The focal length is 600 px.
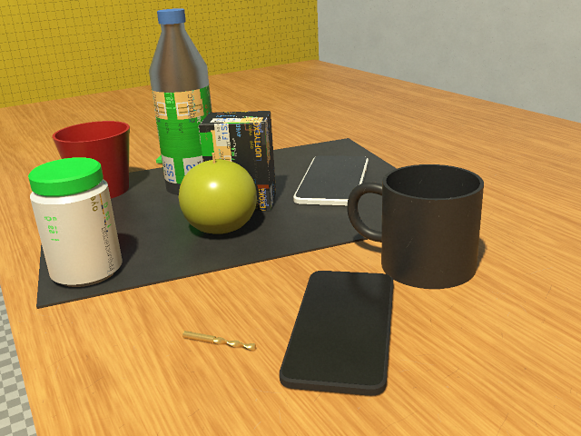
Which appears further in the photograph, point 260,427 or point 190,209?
point 190,209

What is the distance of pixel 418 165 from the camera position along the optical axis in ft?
1.772

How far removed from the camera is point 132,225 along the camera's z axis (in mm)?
644

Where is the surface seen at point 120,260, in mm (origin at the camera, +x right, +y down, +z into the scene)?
(-156, 39, 549)

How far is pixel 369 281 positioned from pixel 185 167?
0.967 feet

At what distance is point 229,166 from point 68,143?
21.0cm

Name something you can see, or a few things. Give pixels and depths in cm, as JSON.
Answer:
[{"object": "jar", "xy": [75, 221], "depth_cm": 50.0}, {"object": "mug", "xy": [426, 226], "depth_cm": 47.9}, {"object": "phone", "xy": [330, 180], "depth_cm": 71.3}]

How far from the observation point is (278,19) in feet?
4.706

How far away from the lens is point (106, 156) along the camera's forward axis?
2.263ft

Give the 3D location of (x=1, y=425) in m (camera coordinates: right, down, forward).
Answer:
(-0.738, 0.530, 1.532)

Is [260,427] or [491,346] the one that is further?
[491,346]

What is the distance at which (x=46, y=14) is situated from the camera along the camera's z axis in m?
1.187

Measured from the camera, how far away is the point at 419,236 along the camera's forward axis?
48.4cm

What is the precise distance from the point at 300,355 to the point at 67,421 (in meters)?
0.156

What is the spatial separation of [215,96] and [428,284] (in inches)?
31.53

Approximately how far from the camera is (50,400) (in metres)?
0.400

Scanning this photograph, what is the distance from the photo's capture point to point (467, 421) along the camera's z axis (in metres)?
0.363

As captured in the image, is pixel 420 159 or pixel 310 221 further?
pixel 420 159
